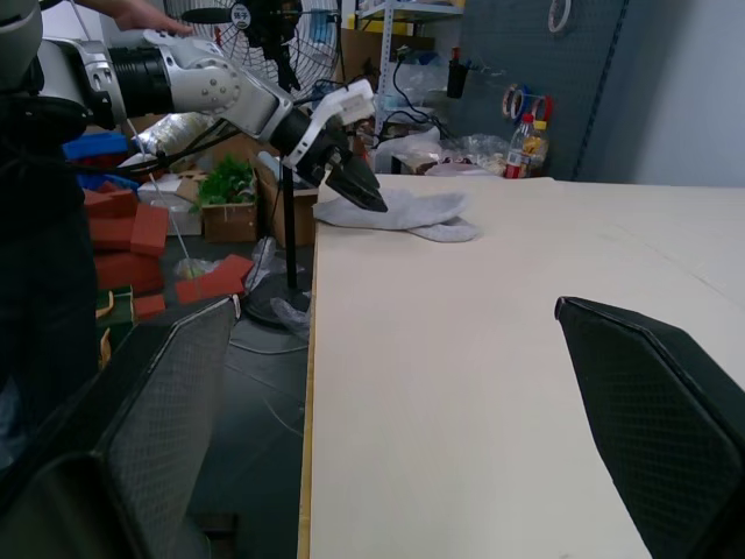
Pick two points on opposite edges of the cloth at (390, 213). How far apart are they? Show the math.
True size ≈ 17.1 cm
Edge pixels: (313, 209), (460, 218)
Size in pixels = √((460 − 313)² + (218 − 209)²) = 147 px
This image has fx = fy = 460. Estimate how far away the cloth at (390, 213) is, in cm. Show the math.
Distance = focal length × true size ÷ size in pixels = 460 × 17.1 ÷ 147 = 53.5 cm
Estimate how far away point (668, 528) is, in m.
0.066
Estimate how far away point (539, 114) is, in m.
1.181
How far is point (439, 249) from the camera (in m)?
0.476
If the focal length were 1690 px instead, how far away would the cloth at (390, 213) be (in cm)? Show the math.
Distance = focal length × true size ÷ size in pixels = 1690 × 17.1 ÷ 147 = 196.6 cm
